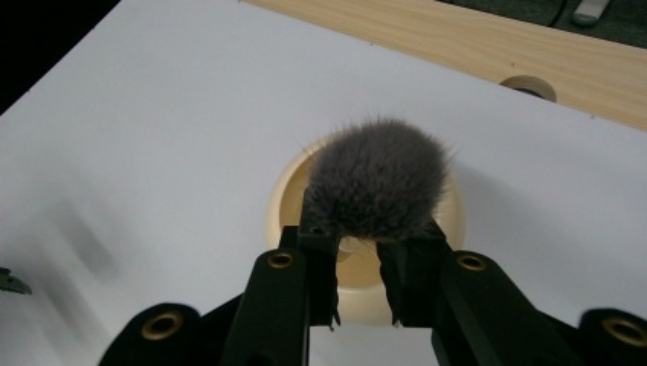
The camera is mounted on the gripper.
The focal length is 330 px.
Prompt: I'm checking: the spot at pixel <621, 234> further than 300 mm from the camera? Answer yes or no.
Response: No.

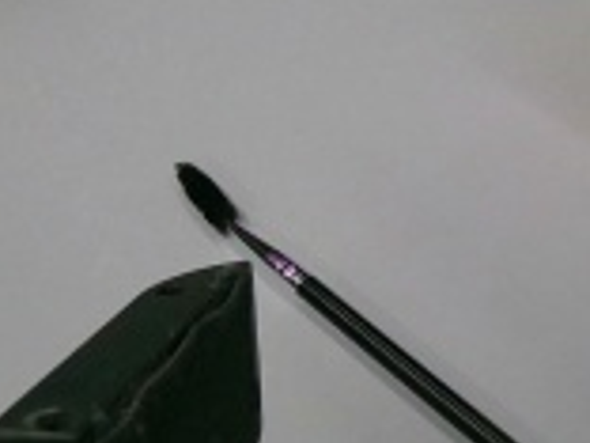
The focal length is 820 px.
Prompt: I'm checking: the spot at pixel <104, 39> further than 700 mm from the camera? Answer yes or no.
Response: No.

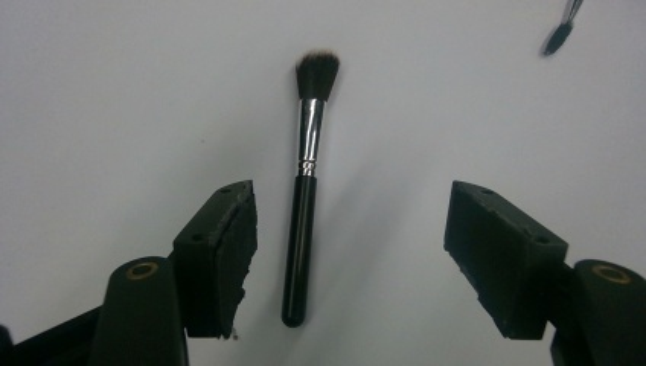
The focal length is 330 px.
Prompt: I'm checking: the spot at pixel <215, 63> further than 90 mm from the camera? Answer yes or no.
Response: Yes.

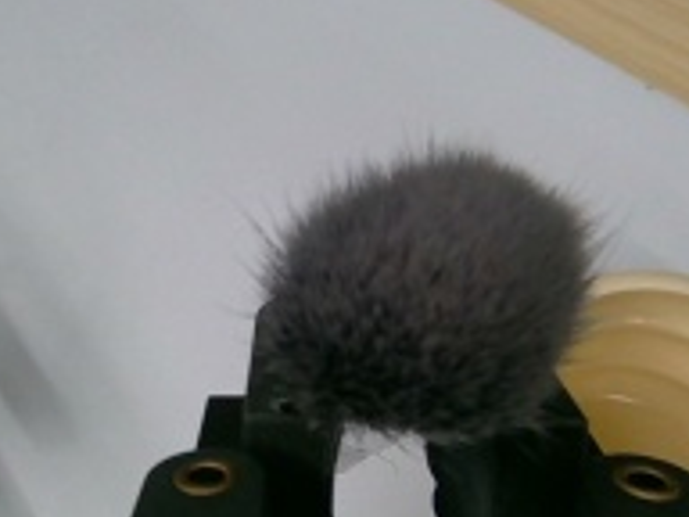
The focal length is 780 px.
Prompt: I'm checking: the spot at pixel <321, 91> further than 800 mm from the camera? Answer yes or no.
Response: No.

